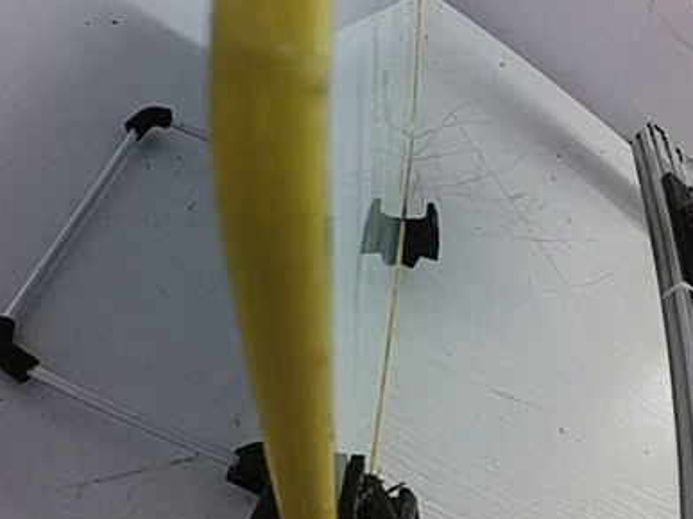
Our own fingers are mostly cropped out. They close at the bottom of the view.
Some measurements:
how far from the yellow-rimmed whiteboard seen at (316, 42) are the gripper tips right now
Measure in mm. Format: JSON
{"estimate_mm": 85}
